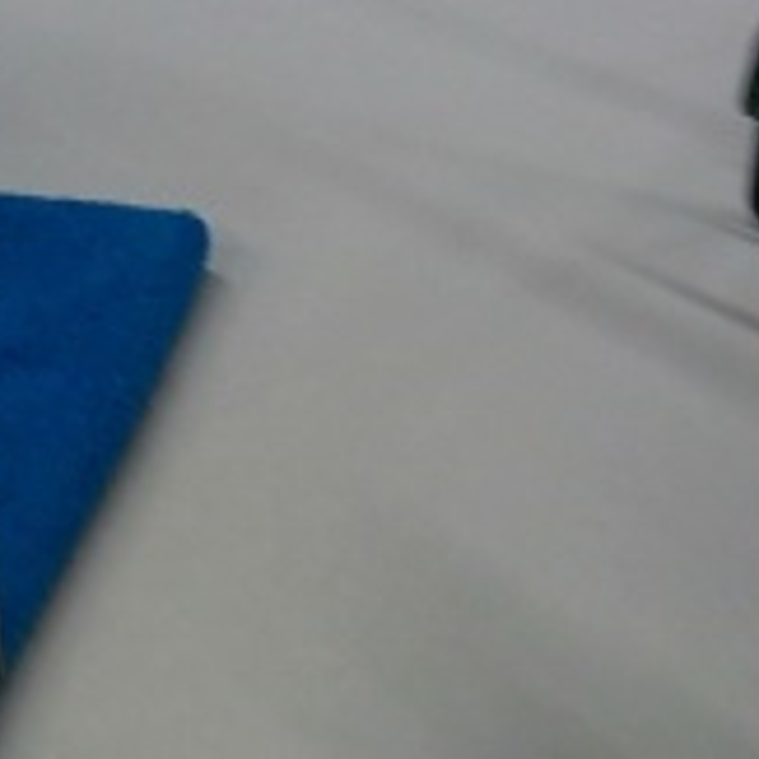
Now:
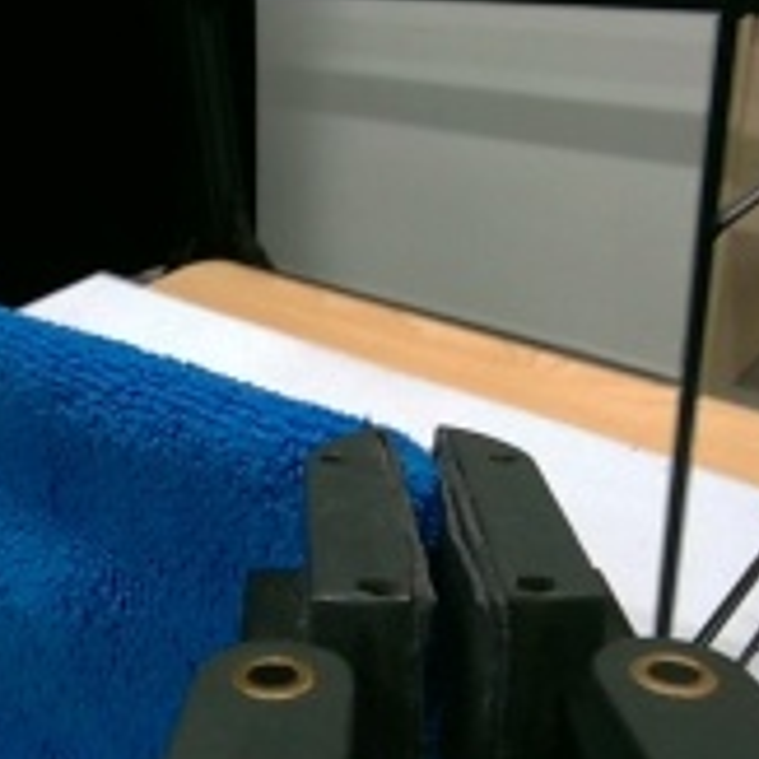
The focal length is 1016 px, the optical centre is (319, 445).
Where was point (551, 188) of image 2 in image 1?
out of view
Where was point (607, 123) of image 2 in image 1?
out of view
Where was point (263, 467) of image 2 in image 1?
moved
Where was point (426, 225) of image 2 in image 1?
out of view
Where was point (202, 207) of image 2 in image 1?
out of view
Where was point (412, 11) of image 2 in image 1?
out of view
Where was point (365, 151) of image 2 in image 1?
out of view
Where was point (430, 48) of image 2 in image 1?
out of view
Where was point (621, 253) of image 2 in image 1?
out of view
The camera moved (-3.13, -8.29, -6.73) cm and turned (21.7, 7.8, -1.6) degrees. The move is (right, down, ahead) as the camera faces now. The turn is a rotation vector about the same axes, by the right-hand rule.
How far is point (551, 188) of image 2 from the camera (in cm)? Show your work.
Match in image 1: out of view, so can't triangulate
Estimated depth ≈ 161.0 cm
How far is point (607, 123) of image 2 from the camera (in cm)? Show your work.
Match in image 1: out of view, so can't triangulate
Estimated depth ≈ 150.0 cm
